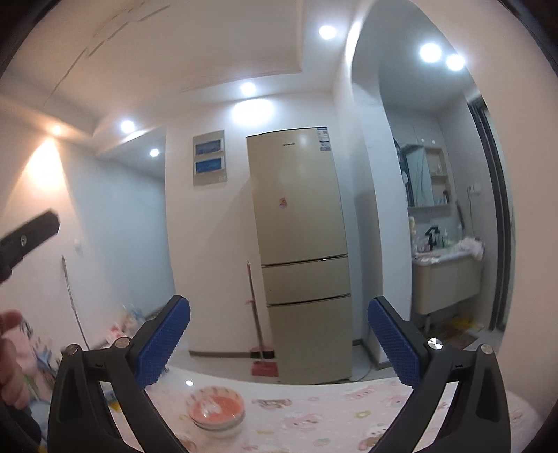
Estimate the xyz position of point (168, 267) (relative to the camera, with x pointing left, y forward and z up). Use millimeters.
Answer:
(1979, 3482, -581)

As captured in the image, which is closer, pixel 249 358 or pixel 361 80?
pixel 361 80

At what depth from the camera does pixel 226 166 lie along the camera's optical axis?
1.757 metres

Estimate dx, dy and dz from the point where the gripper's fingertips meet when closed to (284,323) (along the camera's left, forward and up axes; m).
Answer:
(-0.031, 1.101, -0.499)

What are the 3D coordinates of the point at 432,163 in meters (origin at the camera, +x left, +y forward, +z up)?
(-1.508, 1.622, 0.708)

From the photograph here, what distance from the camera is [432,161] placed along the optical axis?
1622 millimetres

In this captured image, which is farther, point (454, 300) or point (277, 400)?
point (454, 300)

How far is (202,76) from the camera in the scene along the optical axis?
140.5 centimetres

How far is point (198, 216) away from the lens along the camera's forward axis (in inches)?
69.75

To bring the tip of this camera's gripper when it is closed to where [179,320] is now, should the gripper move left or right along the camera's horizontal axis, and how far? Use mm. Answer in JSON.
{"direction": "left", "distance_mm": 51}

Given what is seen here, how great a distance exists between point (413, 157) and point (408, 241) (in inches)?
37.97

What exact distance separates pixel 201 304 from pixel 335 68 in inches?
93.50

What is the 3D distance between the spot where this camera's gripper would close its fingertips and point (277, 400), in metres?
0.471

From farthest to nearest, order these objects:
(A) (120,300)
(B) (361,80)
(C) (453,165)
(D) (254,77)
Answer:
(A) (120,300) → (C) (453,165) → (D) (254,77) → (B) (361,80)

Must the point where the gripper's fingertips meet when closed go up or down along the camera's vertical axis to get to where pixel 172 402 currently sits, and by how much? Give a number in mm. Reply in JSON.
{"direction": "down", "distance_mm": 402}

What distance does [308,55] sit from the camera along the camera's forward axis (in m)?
1.208

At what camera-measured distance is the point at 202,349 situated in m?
1.773

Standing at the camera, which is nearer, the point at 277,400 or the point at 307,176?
the point at 277,400

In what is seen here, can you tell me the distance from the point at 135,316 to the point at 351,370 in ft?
8.957

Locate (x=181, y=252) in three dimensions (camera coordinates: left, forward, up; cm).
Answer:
(87.6, 178.5, -15.8)

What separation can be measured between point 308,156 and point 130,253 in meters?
2.798

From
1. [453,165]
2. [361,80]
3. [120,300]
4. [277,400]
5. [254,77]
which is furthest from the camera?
[120,300]

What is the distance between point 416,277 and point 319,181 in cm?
99.1

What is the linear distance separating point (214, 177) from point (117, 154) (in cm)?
167.4

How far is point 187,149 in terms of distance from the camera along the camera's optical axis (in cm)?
178.3

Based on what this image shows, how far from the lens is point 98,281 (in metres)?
1.889

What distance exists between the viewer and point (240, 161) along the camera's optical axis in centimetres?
174.9
